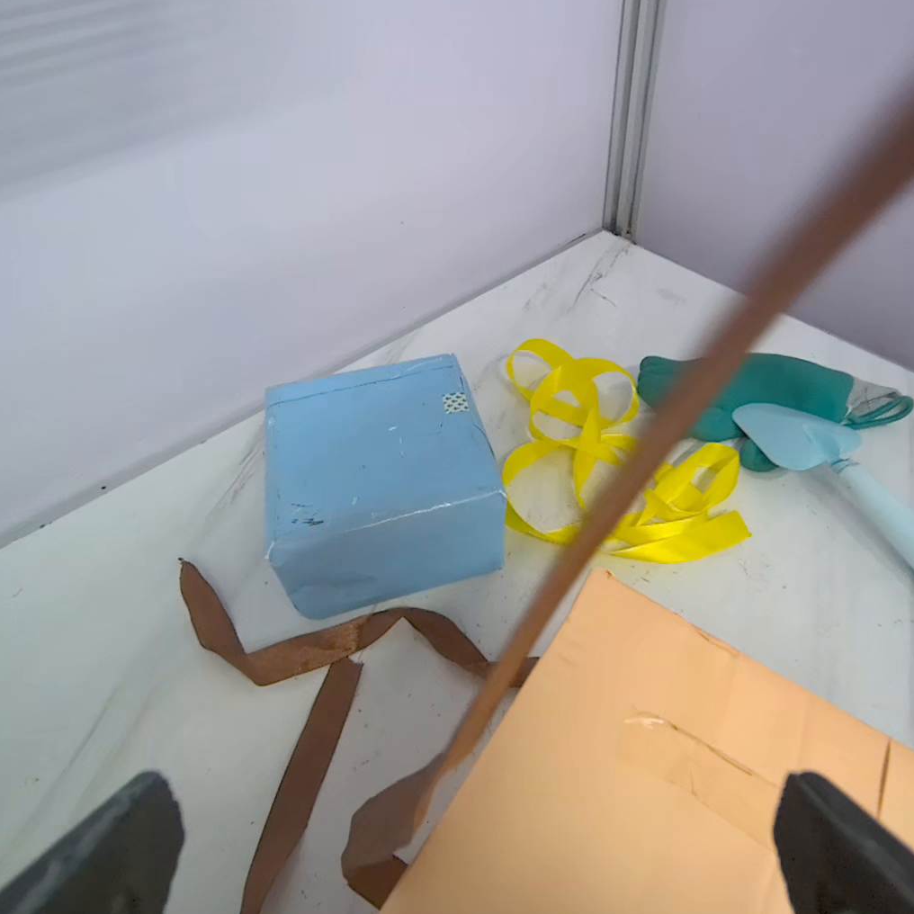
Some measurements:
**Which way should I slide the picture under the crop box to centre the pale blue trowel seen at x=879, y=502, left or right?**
left

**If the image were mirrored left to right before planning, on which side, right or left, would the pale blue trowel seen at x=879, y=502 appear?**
left

